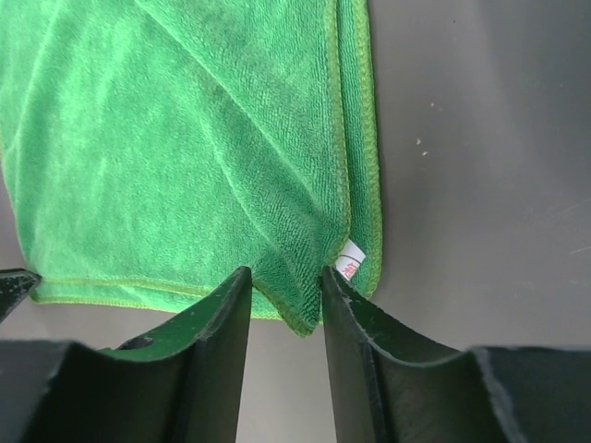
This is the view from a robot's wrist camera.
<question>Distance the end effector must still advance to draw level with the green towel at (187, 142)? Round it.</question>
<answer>8cm or so.</answer>
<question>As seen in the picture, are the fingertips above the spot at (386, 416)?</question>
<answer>Yes.</answer>
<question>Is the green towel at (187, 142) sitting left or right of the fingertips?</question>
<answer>Left!</answer>
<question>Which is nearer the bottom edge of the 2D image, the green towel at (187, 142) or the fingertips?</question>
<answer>The fingertips are nearer the bottom of the 2D image than the green towel at (187, 142).</answer>
